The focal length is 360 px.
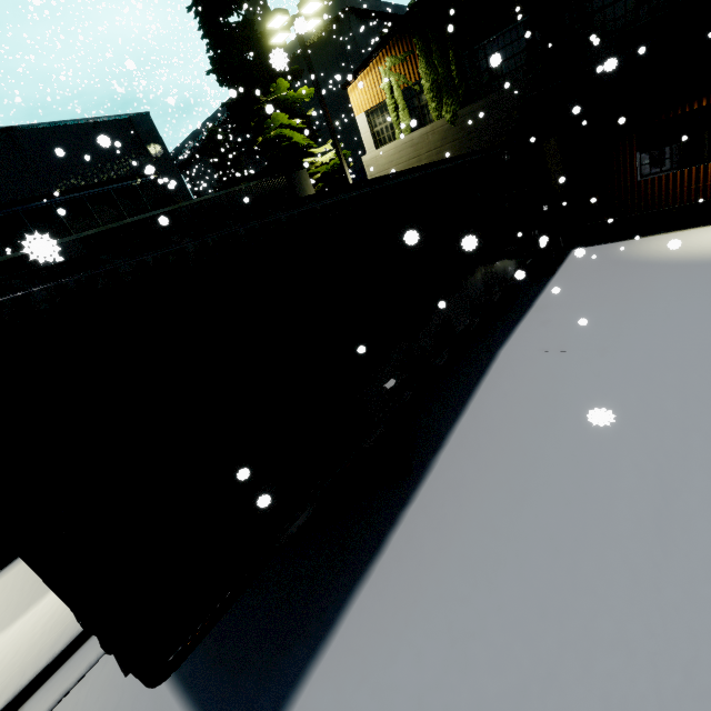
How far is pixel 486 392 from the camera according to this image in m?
6.42

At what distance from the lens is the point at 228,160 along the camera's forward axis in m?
35.2

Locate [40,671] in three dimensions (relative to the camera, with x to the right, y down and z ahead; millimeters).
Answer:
(-3893, 3907, 4395)

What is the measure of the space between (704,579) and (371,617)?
3.08 metres

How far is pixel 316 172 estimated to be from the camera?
16.2 metres

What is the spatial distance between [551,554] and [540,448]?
155cm

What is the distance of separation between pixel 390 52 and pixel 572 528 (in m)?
16.0

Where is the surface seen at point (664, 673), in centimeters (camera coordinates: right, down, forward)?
(235, 242, 270)

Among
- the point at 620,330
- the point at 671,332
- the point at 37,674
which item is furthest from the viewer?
the point at 620,330

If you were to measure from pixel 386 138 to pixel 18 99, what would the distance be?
13686mm

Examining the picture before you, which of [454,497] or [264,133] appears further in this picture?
[264,133]

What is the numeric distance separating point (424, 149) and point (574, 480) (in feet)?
44.8

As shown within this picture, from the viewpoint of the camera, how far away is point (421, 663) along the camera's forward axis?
330 centimetres

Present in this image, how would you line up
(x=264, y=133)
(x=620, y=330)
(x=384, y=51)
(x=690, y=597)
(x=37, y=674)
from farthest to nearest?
(x=264, y=133) > (x=384, y=51) > (x=620, y=330) > (x=37, y=674) > (x=690, y=597)

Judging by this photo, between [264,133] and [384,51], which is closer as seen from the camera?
[384,51]

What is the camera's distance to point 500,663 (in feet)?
10.2

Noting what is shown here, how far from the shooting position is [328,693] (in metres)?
3.35

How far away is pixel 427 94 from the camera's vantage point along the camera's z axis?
1300cm

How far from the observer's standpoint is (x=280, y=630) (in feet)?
13.2

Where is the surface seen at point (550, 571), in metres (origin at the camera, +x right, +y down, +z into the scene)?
(1.96, 2.18, 3.58)

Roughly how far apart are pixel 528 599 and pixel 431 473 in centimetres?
198

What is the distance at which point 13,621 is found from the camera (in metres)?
5.29

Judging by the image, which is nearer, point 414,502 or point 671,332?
point 414,502
